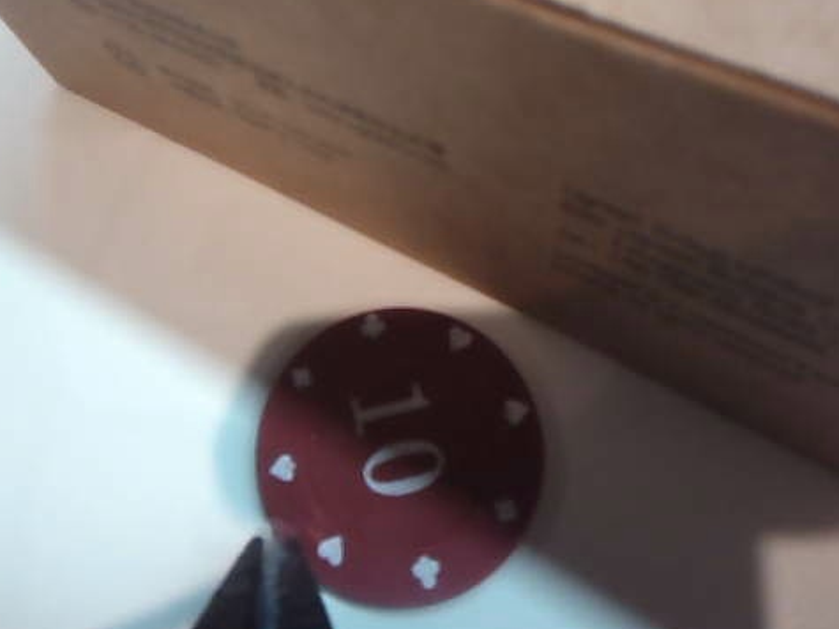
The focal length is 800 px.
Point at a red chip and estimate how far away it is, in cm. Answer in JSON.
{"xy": [400, 442], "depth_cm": 10.7}
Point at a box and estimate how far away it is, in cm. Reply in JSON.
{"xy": [463, 29], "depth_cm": 6.0}
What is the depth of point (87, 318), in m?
0.125
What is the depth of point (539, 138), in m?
0.068
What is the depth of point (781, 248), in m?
0.062
